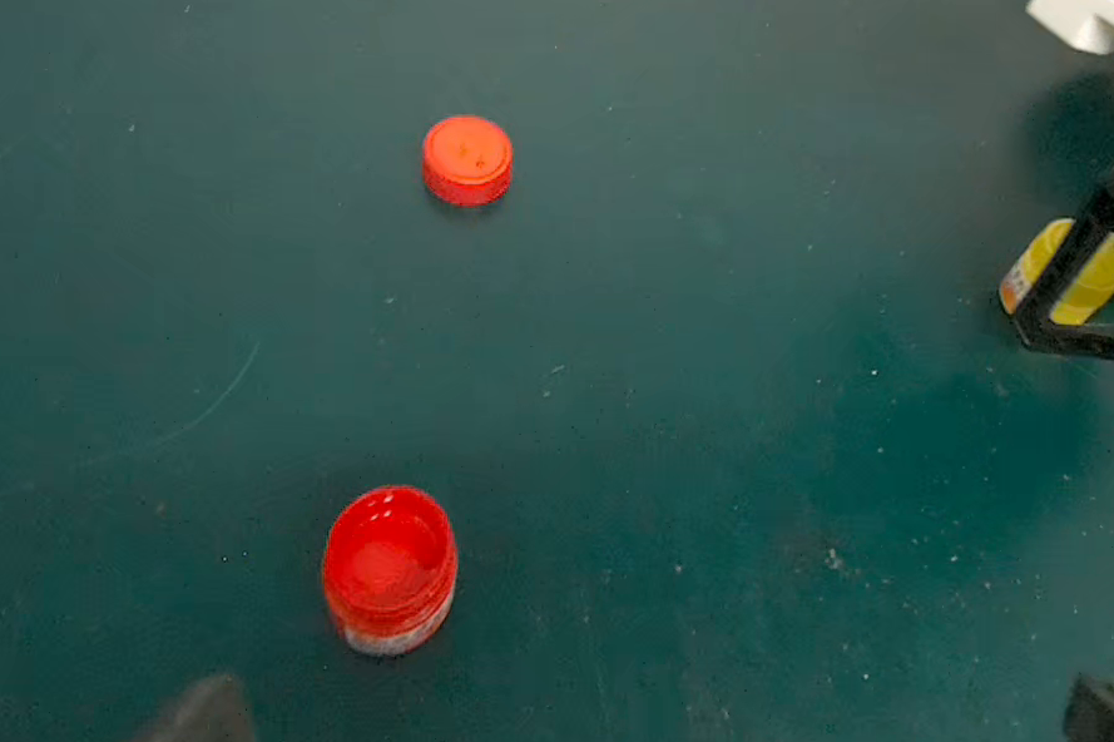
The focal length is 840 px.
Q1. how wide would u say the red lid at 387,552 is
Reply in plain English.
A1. The width across the red lid at 387,552 works out to 3.2 cm.

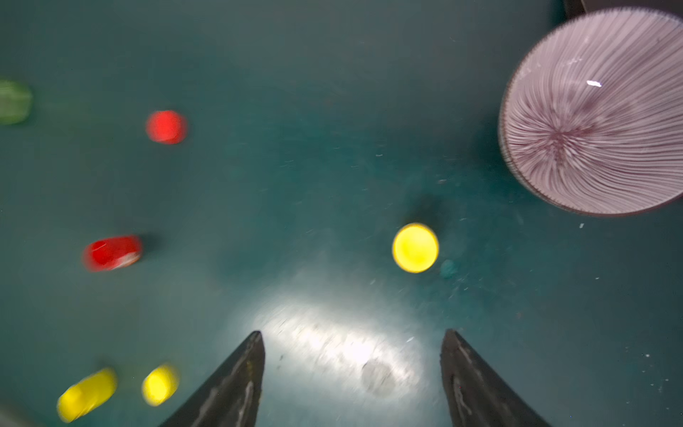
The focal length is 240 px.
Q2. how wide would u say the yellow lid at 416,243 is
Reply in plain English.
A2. The width across the yellow lid at 416,243 works out to 3.3 cm.

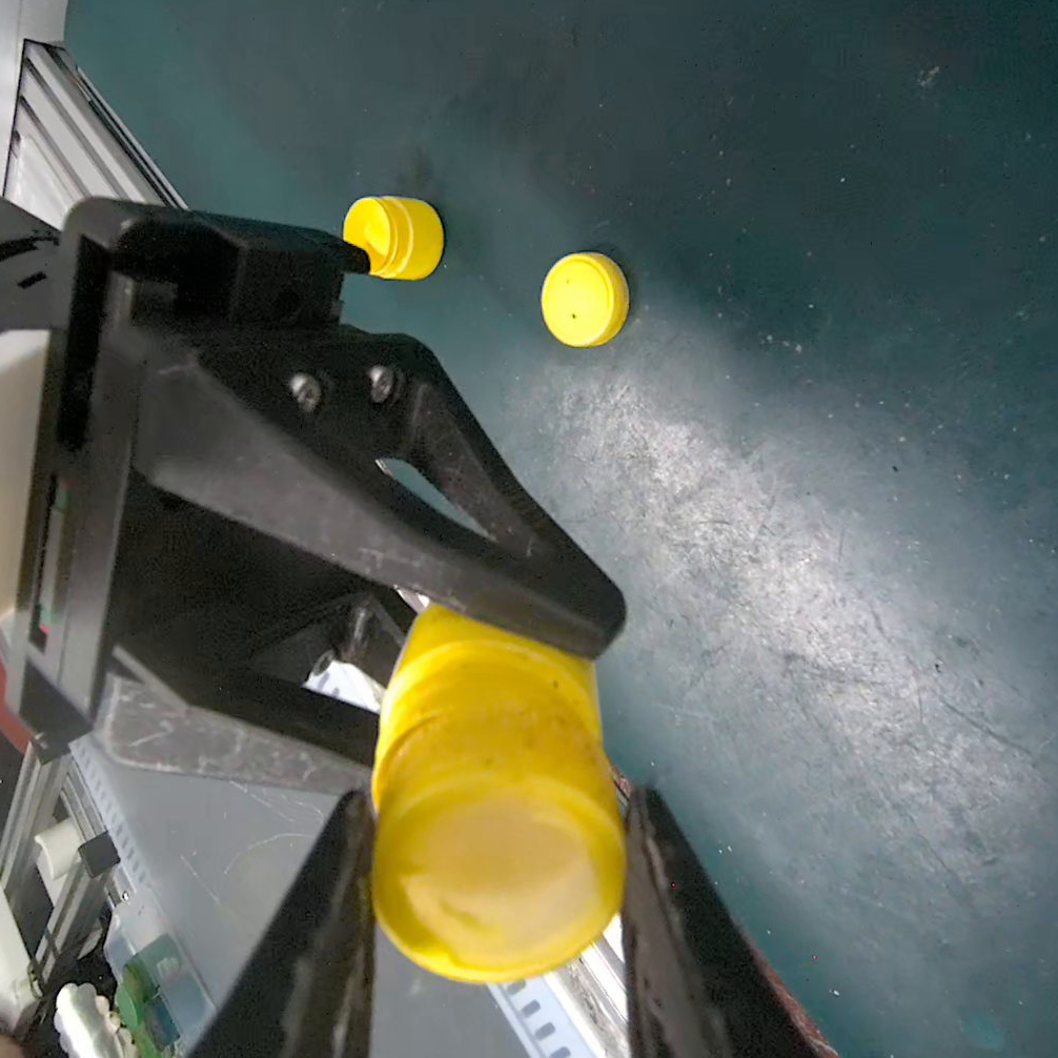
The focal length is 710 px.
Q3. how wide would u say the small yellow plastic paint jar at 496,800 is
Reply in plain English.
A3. The width across the small yellow plastic paint jar at 496,800 works out to 3.0 cm.

